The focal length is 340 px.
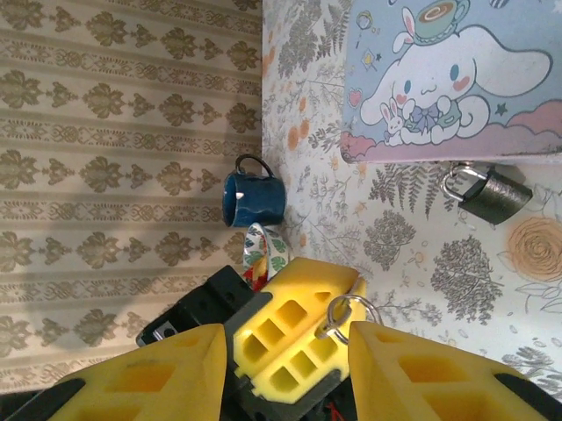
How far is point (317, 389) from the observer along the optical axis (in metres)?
0.14

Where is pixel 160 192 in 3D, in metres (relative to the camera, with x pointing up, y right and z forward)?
(0.035, -0.245, 0.680)

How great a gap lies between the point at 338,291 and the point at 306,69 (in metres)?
0.43

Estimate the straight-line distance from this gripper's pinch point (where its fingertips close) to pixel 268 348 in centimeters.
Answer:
5.7

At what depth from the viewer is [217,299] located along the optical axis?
0.20 meters

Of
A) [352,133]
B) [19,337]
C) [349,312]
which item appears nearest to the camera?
[349,312]

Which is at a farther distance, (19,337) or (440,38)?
(19,337)

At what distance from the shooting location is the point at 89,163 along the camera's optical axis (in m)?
0.63

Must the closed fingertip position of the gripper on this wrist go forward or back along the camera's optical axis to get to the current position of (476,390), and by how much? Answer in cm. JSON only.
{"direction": "back", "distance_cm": 3.4}

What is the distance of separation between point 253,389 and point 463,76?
181 millimetres

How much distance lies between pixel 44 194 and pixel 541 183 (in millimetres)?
705

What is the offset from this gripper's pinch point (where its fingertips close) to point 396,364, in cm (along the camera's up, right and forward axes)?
(0.5, 2.1, -2.5)

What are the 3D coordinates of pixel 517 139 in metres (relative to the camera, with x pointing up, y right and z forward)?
(0.031, 0.101, 0.147)

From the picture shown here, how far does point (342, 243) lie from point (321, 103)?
19.0 centimetres

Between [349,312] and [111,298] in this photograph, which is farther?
[111,298]

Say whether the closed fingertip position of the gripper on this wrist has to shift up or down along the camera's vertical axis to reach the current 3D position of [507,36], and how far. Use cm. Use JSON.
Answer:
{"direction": "up", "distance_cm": 11.3}

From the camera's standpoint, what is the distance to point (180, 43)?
2.329 feet

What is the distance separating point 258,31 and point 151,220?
1.598ft

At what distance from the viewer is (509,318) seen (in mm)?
222

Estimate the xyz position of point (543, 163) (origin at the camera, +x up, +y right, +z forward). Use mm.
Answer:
(28, 156, 203)

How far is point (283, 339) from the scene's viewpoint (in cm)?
14.4

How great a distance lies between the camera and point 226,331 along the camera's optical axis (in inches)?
5.86

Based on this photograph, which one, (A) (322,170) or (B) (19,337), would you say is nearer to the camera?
(A) (322,170)

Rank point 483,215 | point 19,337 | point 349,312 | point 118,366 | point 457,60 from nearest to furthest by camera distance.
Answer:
point 118,366 → point 349,312 → point 457,60 → point 483,215 → point 19,337

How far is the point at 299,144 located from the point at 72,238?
1.461 feet

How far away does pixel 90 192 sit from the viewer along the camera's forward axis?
633 millimetres

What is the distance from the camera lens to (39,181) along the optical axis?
60.2 cm
